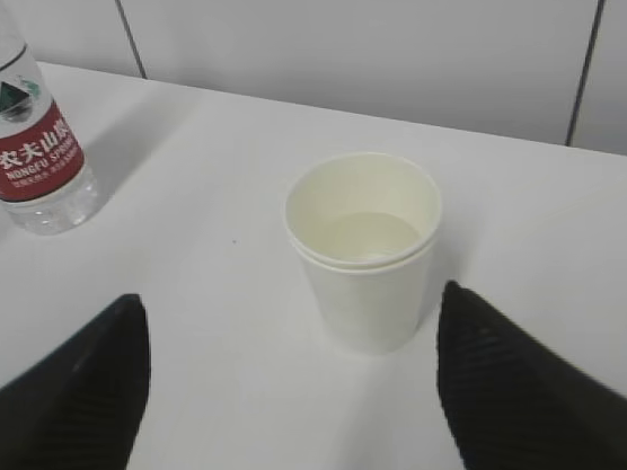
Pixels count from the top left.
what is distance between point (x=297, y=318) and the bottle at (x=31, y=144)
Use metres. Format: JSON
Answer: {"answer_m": 0.209}
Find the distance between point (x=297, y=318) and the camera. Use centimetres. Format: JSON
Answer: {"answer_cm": 31.7}
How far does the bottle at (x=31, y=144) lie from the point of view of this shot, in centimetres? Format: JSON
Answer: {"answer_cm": 35.8}
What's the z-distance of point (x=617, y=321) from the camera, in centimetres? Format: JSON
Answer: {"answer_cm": 28.4}
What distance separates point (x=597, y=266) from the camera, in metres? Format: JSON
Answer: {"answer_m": 0.310}
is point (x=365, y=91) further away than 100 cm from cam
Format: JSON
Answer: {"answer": false}
